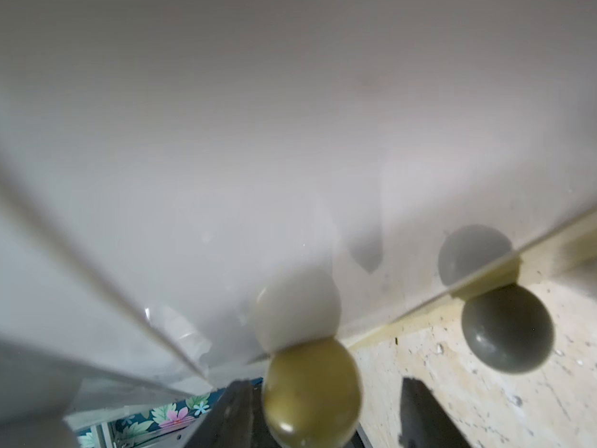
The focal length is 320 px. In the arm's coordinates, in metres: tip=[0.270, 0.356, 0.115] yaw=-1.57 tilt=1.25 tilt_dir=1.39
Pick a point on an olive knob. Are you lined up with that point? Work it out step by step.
Olive knob: pixel (311, 395)
Spot straight below the gripper: (475, 352)
Offset right in the image ≈ 0.008 m (as if seen from straight overhead; perspective puts the point's pixel left of the landing spot)
Offset up in the image ≈ 0.009 m (as if seen from straight overhead; perspective puts the point's pixel below the landing spot)
Image right, in the arm's axes = (cos(yaw), sin(yaw)) = (cos(-1.57), sin(-1.57)) = (0.001, -1.000)
Image up, in the arm's axes = (-sin(yaw), cos(yaw)) = (1.000, 0.001)
Move = offset right * image right + offset up * image up = 0.008 * (0.001, -1.000) + 0.009 * (1.000, 0.001) = (0.009, -0.008) m
Target = tip + move = (0.270, 0.356) + (0.009, -0.008) = (0.279, 0.348) m
Length of the move = sqrt(0.009^2 + (-0.008)^2) = 0.012 m
Lined up (within 0.02 m)? 0.012 < 0.02, so yes
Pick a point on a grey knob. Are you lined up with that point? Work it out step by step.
Grey knob: pixel (507, 330)
Spot straight below the gripper: (475, 352)
Offset right in the image ≈ 0.007 m
Offset up in the image ≈ 0.012 m
Image right, in the arm's axes = (cos(yaw), sin(yaw)) = (cos(-1.57), sin(-1.57)) = (0.001, -1.000)
Image up, in the arm's axes = (-sin(yaw), cos(yaw)) = (1.000, 0.001)
Move = offset right * image right + offset up * image up = 0.007 * (0.001, -1.000) + 0.012 * (1.000, 0.001) = (0.012, -0.007) m
Target = tip + move = (0.270, 0.356) + (0.012, -0.007) = (0.282, 0.349) m
Length of the move = sqrt(0.012^2 + (-0.007)^2) = 0.014 m
Lined up (within 0.02 m)? 0.014 < 0.02, so yes
